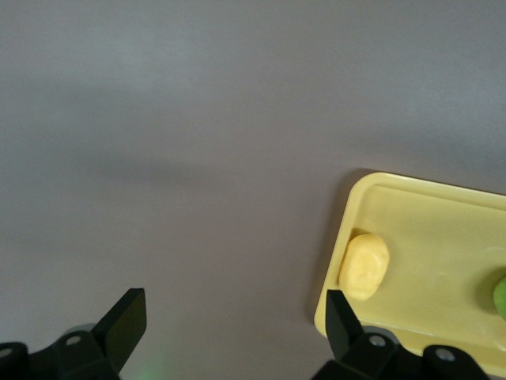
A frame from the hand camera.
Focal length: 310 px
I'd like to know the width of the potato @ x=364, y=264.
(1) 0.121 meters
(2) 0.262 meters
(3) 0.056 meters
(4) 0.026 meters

(3)

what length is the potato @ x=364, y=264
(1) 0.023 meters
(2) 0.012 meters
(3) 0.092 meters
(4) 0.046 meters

(3)

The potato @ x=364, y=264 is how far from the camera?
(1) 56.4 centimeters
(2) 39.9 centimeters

(2)

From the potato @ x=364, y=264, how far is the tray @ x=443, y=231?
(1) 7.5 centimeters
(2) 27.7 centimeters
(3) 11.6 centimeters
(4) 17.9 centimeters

(3)

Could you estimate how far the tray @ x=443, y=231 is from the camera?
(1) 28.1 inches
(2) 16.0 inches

(2)

